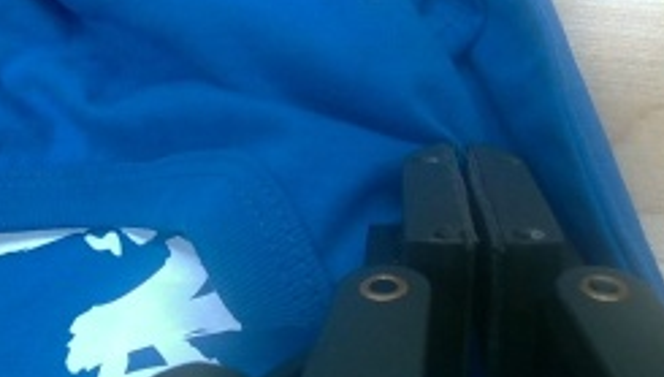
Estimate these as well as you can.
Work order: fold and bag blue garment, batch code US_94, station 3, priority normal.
**Question:** Work out which of point [318, 267] and point [462, 275] is closer to the camera.
**Answer:** point [462, 275]

**Question:** distance from camera to point [90, 66], in m? Round it.
**Answer:** 0.14

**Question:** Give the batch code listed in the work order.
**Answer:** US_94

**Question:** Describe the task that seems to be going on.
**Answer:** A gripper seems to be grasping or handling a piece of blue fabric.

**Question:** Work out how far point [66, 150] is from the camera's viewpoint. (Unit: m) Round it.
**Answer:** 0.13

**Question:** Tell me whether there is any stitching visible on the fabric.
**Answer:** Yes, there is stitching visible on the fabric.

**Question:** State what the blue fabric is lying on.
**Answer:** A light wood-like surface.

**Question:** i need the depth for the spot at [174, 36]
(Unit: m) Round it.
**Answer:** 0.13

